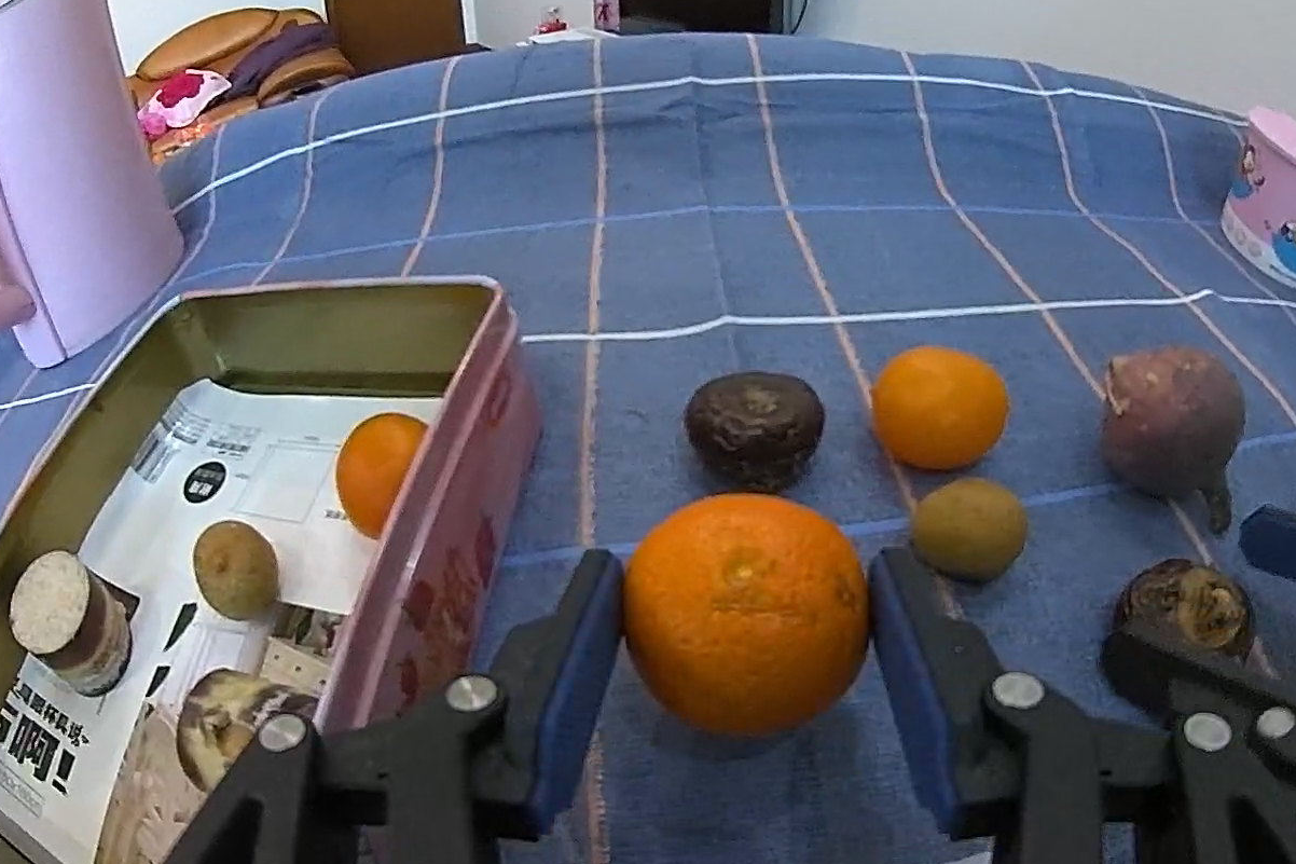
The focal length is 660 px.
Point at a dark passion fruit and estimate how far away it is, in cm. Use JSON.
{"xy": [754, 430], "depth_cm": 16.8}
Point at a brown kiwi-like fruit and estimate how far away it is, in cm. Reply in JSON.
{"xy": [969, 528], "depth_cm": 14.9}
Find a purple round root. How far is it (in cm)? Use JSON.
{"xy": [1174, 434], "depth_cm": 15.6}
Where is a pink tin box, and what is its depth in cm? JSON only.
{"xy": [463, 525], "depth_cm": 13.8}
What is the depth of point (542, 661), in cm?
8.5
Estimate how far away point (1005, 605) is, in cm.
15.3
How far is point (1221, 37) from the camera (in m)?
0.74
